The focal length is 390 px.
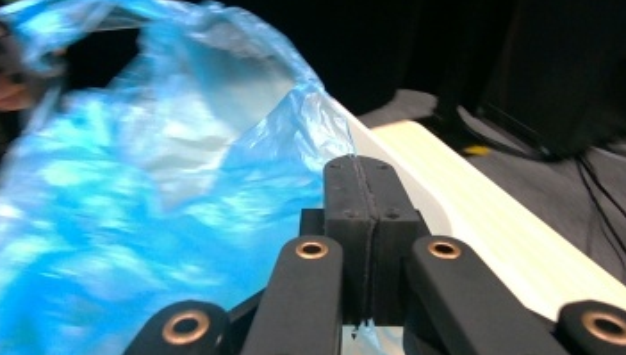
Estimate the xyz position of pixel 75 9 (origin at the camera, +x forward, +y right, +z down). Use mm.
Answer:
(241, -149, -106)

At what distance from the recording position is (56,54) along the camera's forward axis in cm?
22.6

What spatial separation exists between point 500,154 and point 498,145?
46 mm

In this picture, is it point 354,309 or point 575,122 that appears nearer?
point 354,309

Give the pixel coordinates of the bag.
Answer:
(123, 197)

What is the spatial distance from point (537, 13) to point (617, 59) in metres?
0.33

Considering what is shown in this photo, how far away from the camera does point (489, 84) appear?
173.7cm

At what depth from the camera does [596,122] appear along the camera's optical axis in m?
1.60

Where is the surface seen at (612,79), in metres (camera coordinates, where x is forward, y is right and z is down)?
(1.415, 1.134, -0.371)

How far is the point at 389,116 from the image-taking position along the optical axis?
180.5cm

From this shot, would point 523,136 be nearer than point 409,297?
No

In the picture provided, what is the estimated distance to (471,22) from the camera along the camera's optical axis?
1543 mm

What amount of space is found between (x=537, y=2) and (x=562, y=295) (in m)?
1.36

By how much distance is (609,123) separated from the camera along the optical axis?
5.504ft

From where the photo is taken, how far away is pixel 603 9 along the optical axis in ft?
4.25

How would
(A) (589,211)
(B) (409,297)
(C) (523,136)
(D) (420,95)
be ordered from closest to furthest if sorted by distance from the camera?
(B) (409,297)
(A) (589,211)
(C) (523,136)
(D) (420,95)

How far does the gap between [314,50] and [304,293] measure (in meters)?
1.49

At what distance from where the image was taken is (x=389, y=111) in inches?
72.45
